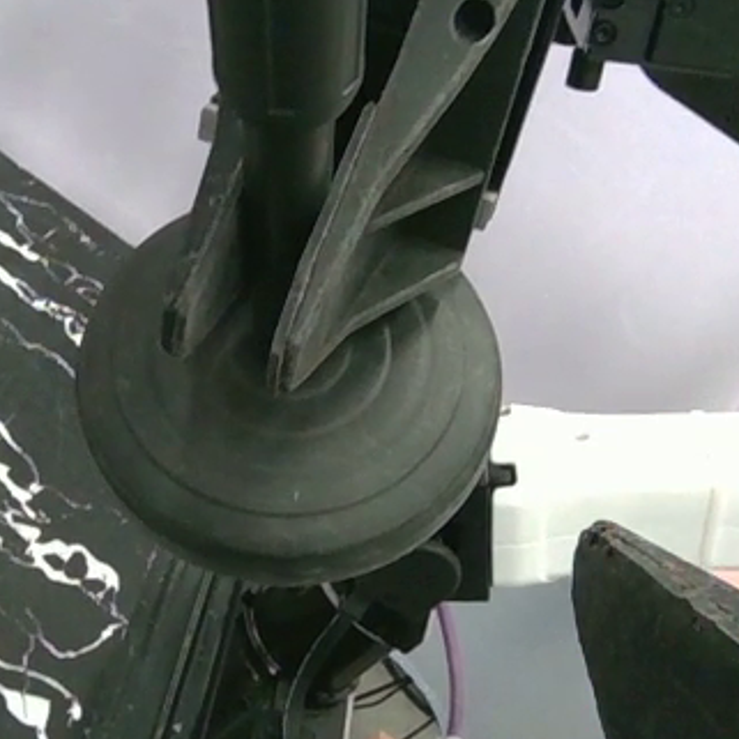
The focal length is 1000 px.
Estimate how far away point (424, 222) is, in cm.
23.5
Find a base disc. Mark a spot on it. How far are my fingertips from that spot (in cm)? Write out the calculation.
Where the fingertips would meet: at (274, 538), depth ~ 14.9 cm
Base disc: at (291, 484), depth ~ 23.3 cm
Forward = object depth - fingertip depth = 23.3 - 14.9 = 8.4 cm
Right of the fingertips ~ 0.3 cm
Down from the fingertips ~ -0.3 cm
Total distance = sqrt(forward**2 + right**2 + down**2) = sqrt(8.4**2 + 0.3**2 + (-0.3)**2) = 8.4 cm
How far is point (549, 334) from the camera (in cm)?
68.7
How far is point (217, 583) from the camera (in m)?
0.487
